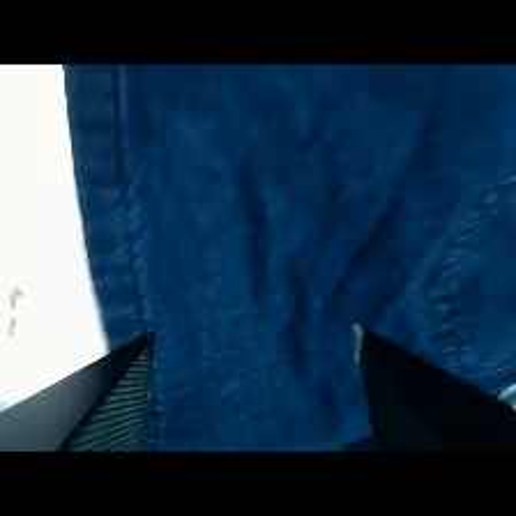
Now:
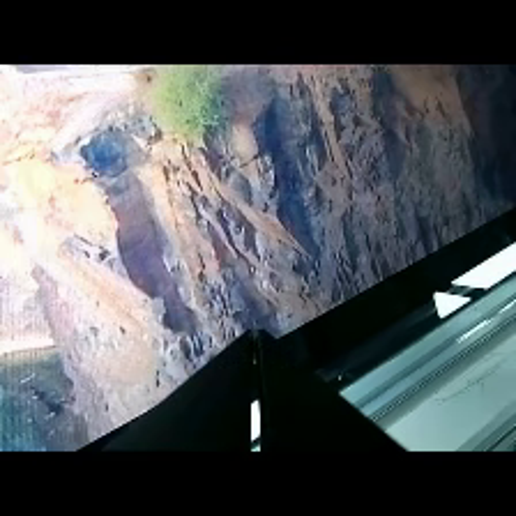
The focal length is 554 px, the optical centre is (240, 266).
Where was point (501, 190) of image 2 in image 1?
out of view
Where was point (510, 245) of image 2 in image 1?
out of view
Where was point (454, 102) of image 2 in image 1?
out of view
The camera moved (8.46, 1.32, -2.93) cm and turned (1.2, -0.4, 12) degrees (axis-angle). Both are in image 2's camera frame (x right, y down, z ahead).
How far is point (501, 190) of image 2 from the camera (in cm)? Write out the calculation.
In image 1: out of view, so can't triangulate
Estimated depth ~ 45.4 cm
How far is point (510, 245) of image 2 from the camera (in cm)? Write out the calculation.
In image 1: out of view, so can't triangulate
Estimated depth ~ 46.7 cm
